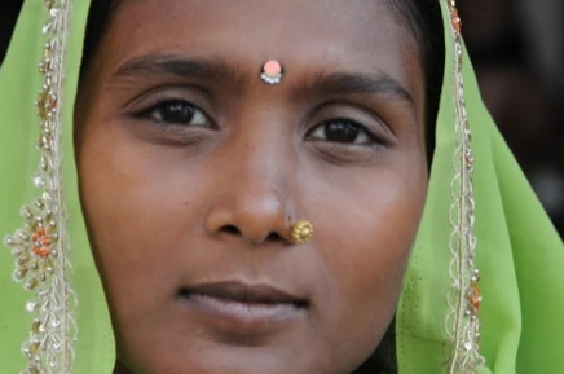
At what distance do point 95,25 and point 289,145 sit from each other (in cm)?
35

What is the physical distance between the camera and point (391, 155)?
3.76 m

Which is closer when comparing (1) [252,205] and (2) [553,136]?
(1) [252,205]

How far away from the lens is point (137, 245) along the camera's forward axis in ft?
11.4

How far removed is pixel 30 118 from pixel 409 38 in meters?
0.52

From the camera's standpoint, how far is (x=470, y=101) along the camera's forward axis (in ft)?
13.1

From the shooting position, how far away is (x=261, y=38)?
356cm

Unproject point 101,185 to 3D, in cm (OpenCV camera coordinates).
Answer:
(-21, 0, 355)

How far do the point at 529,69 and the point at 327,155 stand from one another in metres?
2.53

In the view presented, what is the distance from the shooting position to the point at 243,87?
3.54 meters

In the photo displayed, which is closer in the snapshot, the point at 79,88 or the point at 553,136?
the point at 79,88

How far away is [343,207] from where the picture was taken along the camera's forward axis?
11.7 feet

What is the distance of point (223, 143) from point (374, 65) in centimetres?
27

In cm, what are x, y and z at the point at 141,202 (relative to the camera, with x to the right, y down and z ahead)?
(-16, 2, 349)

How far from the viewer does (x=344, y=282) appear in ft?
11.7

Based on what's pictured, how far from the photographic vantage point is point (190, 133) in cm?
356

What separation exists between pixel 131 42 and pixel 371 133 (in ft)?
1.08

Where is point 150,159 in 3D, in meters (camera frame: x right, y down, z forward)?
(-0.16, -0.03, 3.54)

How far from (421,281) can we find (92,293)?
1.72ft

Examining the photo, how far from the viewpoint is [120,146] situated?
3.58 m
